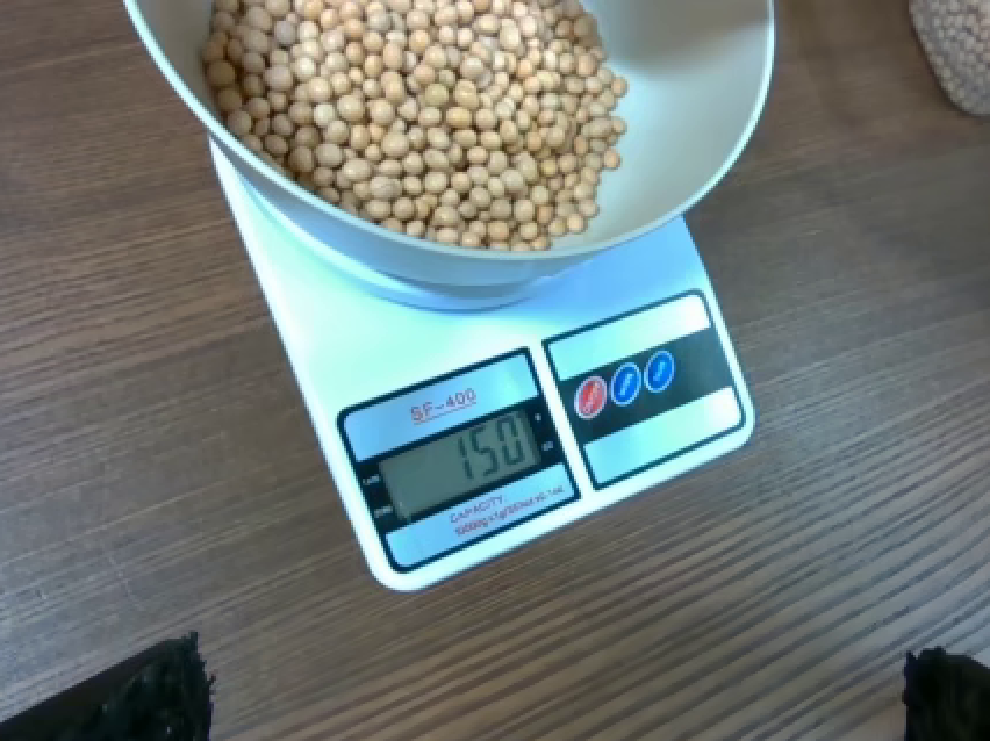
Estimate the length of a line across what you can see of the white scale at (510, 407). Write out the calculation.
Real size: about 15.0 cm
Opposite edges: (297, 377), (686, 229)
Size in the image = sqrt((686 - 297)^2 + (377 - 229)^2) = 416 px
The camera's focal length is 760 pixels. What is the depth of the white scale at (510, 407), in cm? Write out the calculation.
Distance = focal length * real size / size in the image = 760 * 15.0 / 416 = 27.4 cm
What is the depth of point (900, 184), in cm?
35.4
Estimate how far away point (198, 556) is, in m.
0.236
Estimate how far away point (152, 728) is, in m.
0.083
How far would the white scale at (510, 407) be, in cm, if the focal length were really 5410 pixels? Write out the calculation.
Distance = focal length * real size / size in the image = 5410 * 15.0 / 416 = 195.1 cm
